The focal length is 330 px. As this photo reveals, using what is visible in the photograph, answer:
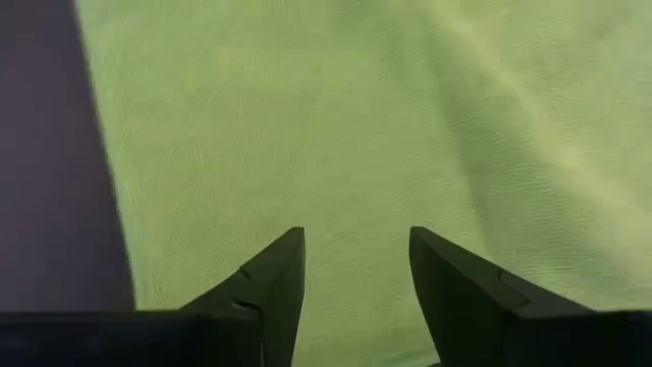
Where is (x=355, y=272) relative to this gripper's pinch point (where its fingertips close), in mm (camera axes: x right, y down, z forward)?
(1, 18, 30)

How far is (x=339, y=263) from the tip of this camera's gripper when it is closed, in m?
0.035

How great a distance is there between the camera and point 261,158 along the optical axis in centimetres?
14.7

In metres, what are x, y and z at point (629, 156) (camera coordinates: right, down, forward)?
(0.132, -0.013, 0.142)

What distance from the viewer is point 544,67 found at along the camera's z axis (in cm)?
15.0

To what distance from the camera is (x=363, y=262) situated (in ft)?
0.459

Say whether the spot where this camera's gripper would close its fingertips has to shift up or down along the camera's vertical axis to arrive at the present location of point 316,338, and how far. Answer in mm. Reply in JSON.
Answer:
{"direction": "down", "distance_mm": 45}

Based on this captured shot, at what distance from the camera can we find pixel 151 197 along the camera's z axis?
0.479 feet

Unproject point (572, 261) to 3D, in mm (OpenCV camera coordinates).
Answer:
(103, 32, 137)

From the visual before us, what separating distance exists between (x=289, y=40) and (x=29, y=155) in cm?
13.4

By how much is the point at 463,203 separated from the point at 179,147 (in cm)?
12.8

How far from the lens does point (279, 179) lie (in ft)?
0.477

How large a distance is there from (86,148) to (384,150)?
5.42 inches

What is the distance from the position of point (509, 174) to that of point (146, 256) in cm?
16.3

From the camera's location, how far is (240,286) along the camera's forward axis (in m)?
0.066

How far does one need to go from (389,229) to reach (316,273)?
3.6 centimetres

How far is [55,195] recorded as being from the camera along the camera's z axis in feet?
0.490

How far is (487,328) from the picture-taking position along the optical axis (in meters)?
0.063

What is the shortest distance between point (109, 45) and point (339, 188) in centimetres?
13.2

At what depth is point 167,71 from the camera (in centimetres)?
15.5

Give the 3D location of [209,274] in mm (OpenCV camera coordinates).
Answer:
(-50, 38, 140)

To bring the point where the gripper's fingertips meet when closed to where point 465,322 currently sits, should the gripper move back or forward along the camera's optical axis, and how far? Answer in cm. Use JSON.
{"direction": "back", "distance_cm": 3.8}
